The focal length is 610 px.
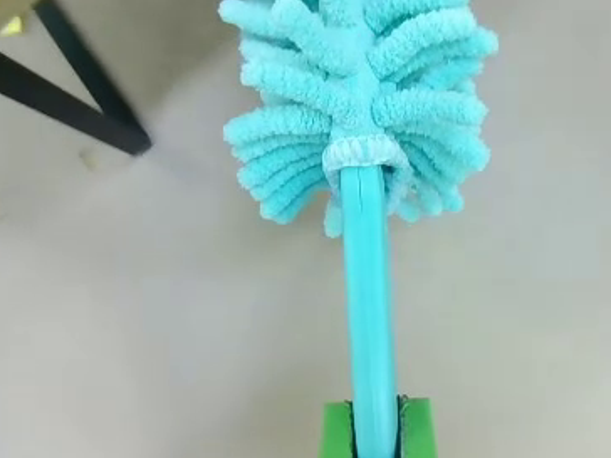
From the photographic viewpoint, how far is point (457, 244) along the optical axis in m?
0.274

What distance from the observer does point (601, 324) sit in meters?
0.267

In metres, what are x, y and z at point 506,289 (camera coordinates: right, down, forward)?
(0.093, 0.028, 0.271)

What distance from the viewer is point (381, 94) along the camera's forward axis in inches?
5.08

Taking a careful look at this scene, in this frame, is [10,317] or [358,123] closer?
[358,123]

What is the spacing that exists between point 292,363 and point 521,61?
0.595 feet

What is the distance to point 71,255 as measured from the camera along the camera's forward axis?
286 millimetres

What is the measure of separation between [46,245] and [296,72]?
21.0 centimetres

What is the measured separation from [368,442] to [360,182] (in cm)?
5.5

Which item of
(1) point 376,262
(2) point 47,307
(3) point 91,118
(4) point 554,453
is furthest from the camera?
(2) point 47,307

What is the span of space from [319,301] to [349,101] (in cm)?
16.2

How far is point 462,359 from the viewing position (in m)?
0.271

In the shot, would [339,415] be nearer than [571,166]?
Yes

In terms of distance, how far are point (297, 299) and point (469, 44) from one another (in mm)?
169

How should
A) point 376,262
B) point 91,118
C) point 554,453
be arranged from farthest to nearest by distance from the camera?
1. point 554,453
2. point 91,118
3. point 376,262

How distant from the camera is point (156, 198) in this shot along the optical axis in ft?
0.934

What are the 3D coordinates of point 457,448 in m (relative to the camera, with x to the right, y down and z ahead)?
(0.071, 0.104, 0.269)

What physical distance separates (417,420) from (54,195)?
0.229 m

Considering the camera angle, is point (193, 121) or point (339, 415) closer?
point (339, 415)

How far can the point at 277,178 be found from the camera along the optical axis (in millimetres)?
143

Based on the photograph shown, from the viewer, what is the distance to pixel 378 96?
0.129 meters

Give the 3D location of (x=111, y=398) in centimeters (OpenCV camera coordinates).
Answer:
(-9.6, 8.2, 28.1)

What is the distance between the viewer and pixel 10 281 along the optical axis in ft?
0.945
